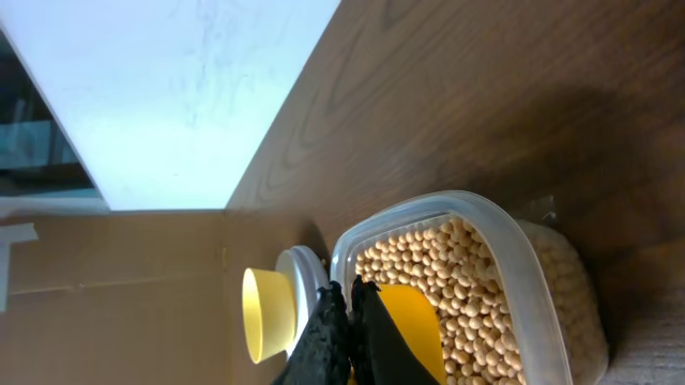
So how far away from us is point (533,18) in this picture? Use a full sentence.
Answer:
From where the picture was taken, point (533,18) is about 0.195 meters away.
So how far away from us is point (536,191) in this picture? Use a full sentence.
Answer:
From where the picture was taken, point (536,191) is about 0.193 meters away.
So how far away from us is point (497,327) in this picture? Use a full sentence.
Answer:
From where the picture was taken, point (497,327) is about 0.156 meters away.
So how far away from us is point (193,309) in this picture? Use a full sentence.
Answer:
From where the picture was taken, point (193,309) is about 1.110 meters away.
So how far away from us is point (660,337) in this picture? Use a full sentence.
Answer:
From where the picture was taken, point (660,337) is about 0.144 meters away.
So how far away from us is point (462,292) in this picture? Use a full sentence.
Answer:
From where the picture was taken, point (462,292) is about 0.174 meters away.
